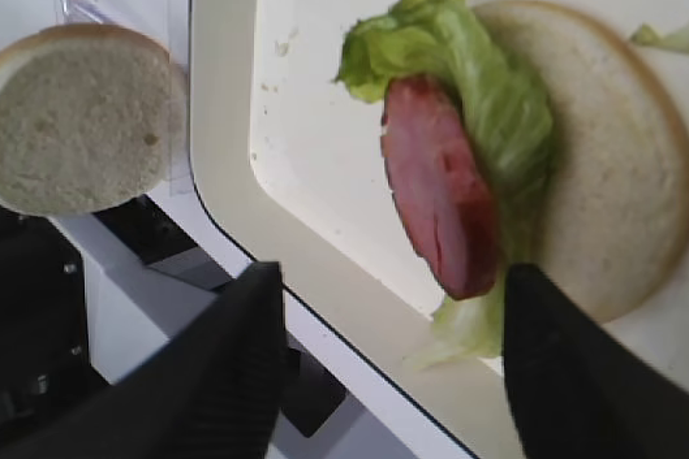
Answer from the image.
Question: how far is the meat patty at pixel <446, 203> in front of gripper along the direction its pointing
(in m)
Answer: Approx. 0.033 metres.

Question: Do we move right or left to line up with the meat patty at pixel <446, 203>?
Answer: The meat patty at pixel <446, 203>? right.

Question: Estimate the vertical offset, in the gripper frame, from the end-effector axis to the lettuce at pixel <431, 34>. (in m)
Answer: Go 0.042 metres up.

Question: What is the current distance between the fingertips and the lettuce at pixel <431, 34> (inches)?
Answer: Approximately 2.6 inches.

